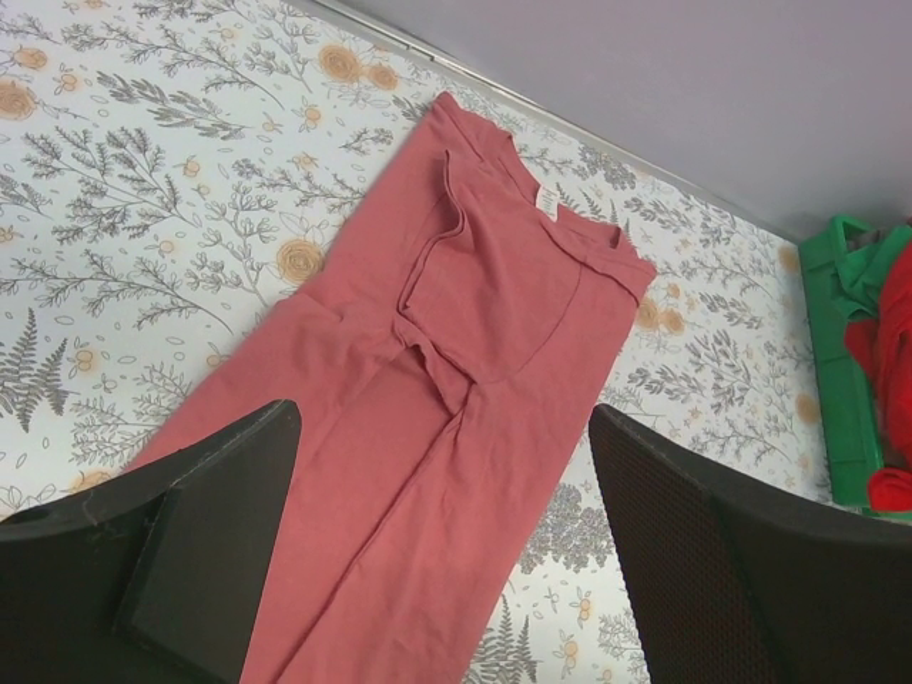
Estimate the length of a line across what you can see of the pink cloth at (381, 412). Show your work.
Actual span ≈ 27.1 cm
Endpoints: (267, 317), (528, 535)
Span in pixels = √((528 - 267)² + (535 - 317)²) = 340 px
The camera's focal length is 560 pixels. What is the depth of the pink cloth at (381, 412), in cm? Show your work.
Distance from the camera = focal length · actual span / span in pixels = 560 · 27.1 / 340 = 44.6 cm
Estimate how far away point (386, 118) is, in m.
0.511
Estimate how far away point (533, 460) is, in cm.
48.0
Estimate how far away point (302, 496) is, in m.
0.393
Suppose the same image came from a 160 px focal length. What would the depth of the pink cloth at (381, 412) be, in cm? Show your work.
Distance from the camera = focal length · actual span / span in pixels = 160 · 27.1 / 340 = 12.8 cm
